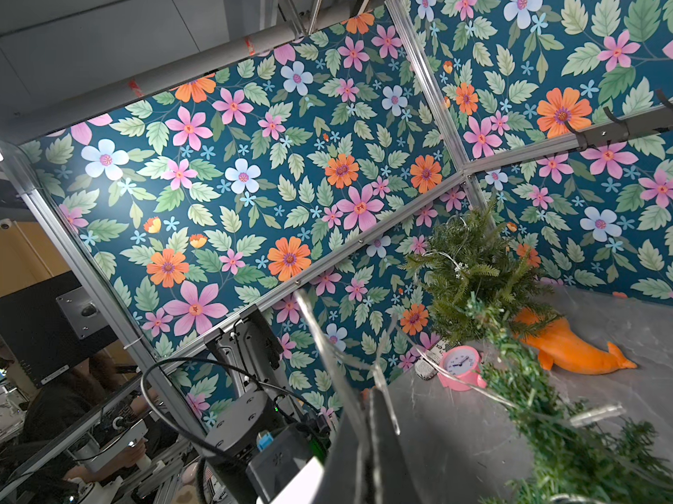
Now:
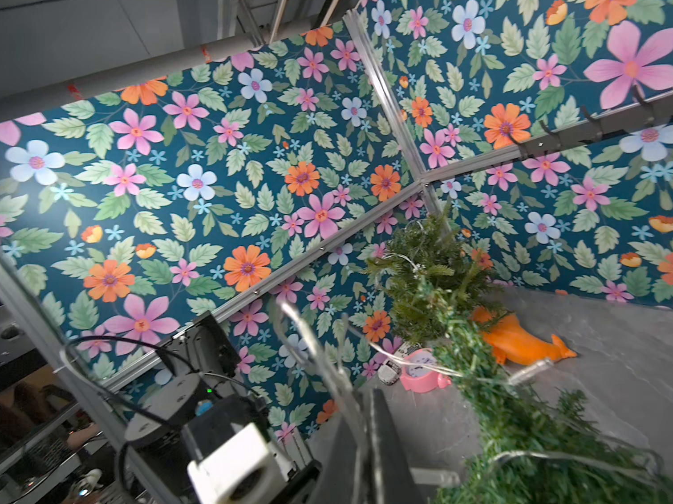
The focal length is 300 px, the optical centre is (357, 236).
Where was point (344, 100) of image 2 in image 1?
[385, 89]
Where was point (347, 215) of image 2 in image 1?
[386, 207]
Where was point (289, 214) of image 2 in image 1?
[329, 206]
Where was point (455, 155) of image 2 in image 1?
[502, 144]
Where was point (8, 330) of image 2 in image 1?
[87, 308]
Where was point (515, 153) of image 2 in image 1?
[572, 143]
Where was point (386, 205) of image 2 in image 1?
[426, 197]
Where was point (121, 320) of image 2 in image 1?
[178, 304]
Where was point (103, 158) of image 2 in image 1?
[160, 154]
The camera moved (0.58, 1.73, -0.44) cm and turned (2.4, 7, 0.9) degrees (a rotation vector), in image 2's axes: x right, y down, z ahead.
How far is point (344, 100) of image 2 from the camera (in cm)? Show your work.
Match in image 1: (385, 89)
Lens distortion: small, but non-square pixels can throw off triangulation
Estimated depth ~ 94.4 cm
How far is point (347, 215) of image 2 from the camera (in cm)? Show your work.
Match in image 1: (386, 207)
Lens distortion: small
Without the rotation = (386, 207) rotated by (-2.4, -7, -0.9) degrees = (349, 220)
Disparity in y = 220 - 215 = 5 px, too small to triangulate
Estimated depth ~ 94.4 cm
